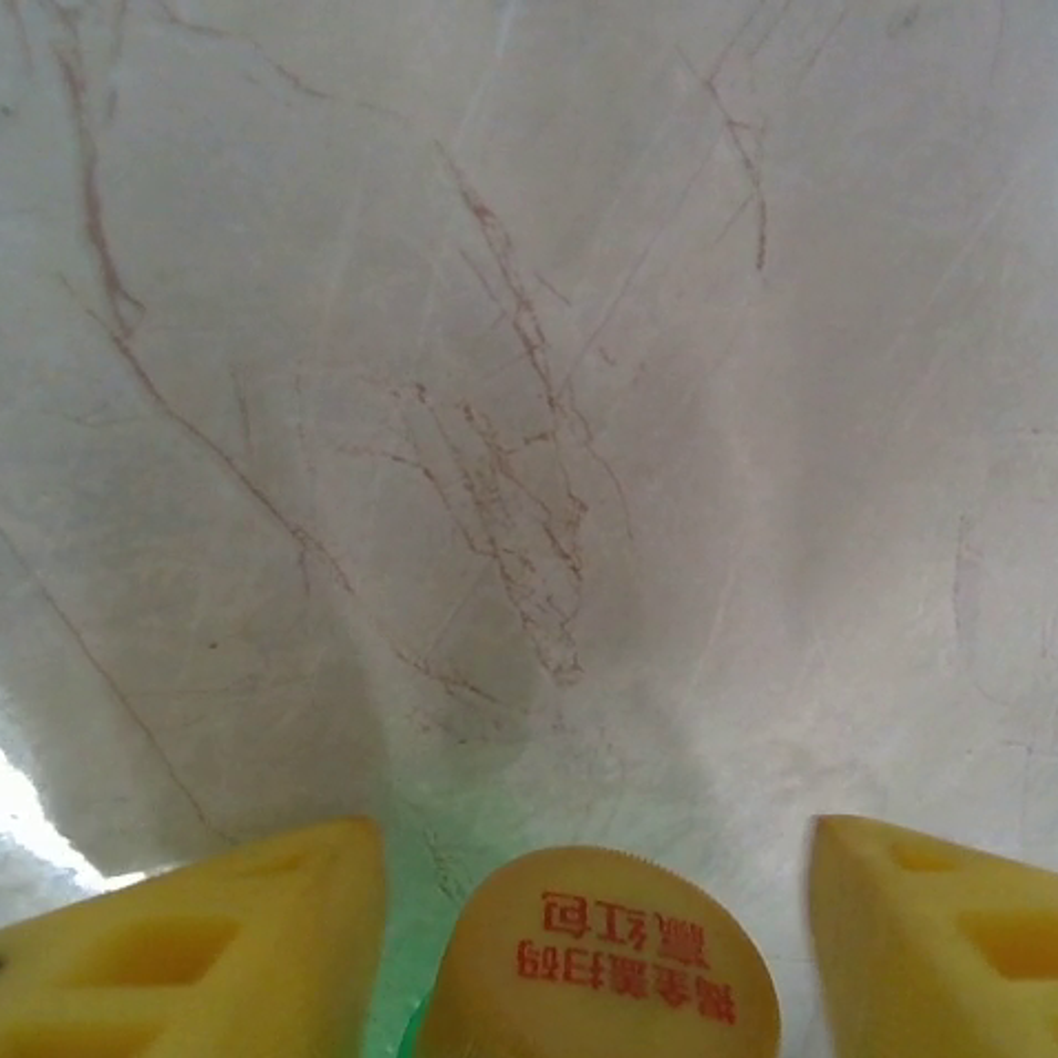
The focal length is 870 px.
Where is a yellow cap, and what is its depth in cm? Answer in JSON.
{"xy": [585, 957], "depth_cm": 7.0}
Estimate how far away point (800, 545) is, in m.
0.104
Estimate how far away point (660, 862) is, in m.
0.119
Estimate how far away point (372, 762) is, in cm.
9.4
